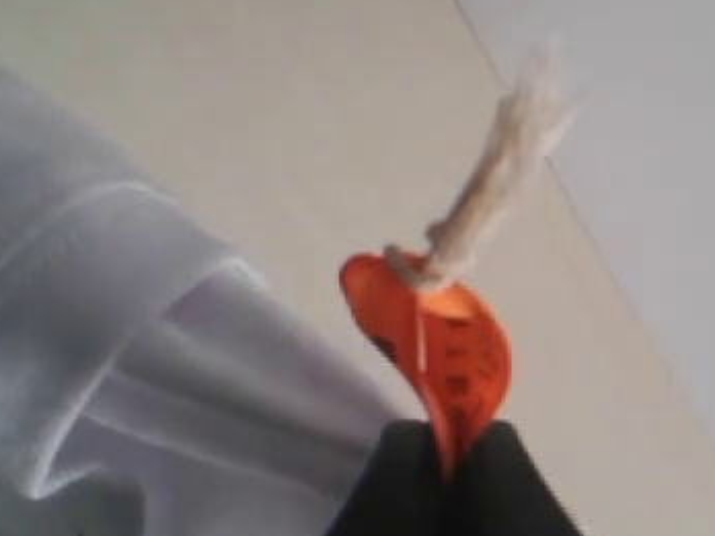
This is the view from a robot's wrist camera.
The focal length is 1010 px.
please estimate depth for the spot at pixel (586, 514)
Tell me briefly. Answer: That's 0.615m.
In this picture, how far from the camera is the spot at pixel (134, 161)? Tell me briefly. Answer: The camera is 0.511m from the spot at pixel (134, 161).
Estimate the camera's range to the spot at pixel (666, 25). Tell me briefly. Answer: The depth is 0.593m.
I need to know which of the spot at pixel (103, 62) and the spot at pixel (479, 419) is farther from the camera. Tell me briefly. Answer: The spot at pixel (103, 62), it's more distant.
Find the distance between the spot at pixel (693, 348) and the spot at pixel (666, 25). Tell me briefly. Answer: It comes to 0.223m.
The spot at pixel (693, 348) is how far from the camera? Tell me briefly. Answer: Around 0.679m.
